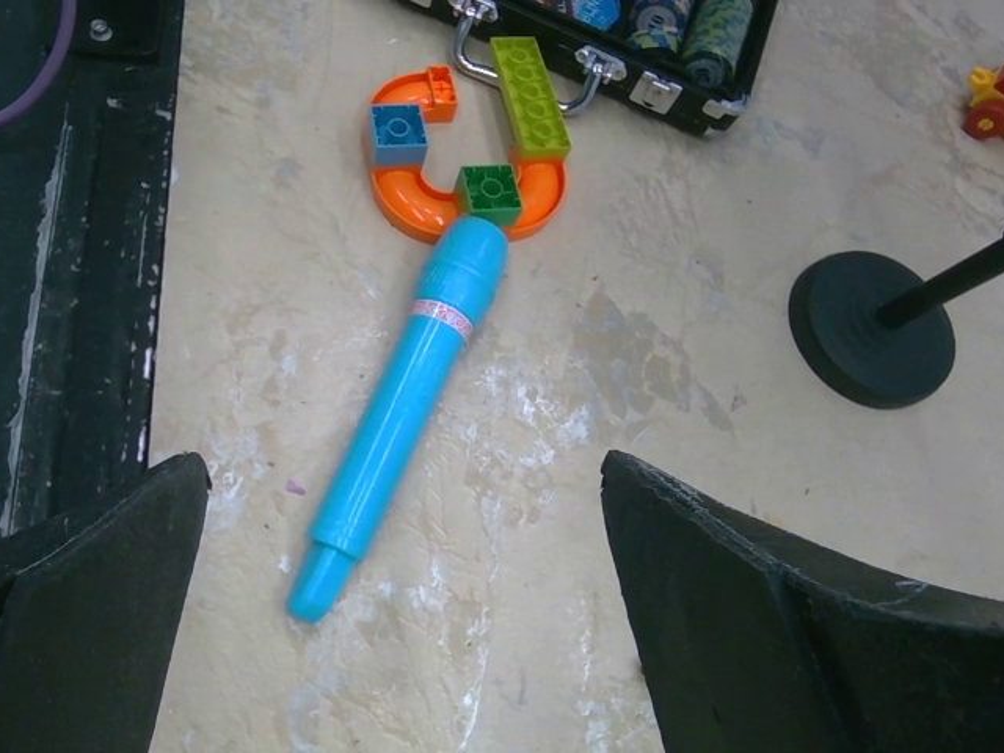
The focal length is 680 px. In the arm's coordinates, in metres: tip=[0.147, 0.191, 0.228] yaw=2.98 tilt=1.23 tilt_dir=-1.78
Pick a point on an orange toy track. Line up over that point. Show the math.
Orange toy track: at (421, 210)
Going straight down, the gripper lands at: (343, 610)
Gap right in the picture ≈ 0.036 m
Gap up in the picture ≈ 0.232 m
Picture right, in the arm's axes = (cos(yaw), sin(yaw)) = (cos(2.98), sin(2.98)) = (-0.987, 0.161)
Picture up, in the arm's axes = (-sin(yaw), cos(yaw)) = (-0.161, -0.987)
Move = gap right × picture right + gap up × picture up = 0.036 × (-0.987, 0.161) + 0.232 × (-0.161, -0.987) = (-0.073, -0.223) m
Goal = tip + move = (0.147, 0.191) + (-0.073, -0.223) = (0.074, -0.032) m
Distance to move = √((-0.073)² + (-0.223)²) = 0.235 m
Lined up before the move (within 0.02 m)? 0.235 ≥ 0.02, so no
